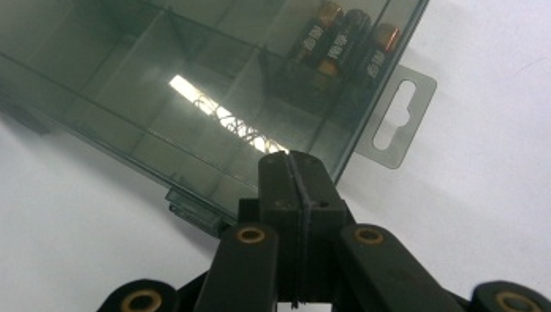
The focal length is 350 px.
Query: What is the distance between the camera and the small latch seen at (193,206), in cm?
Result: 13.0
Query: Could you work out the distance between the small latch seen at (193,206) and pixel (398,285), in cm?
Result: 8.9
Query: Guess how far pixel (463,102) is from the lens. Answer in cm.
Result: 17.5
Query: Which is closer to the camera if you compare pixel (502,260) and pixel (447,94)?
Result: pixel (502,260)
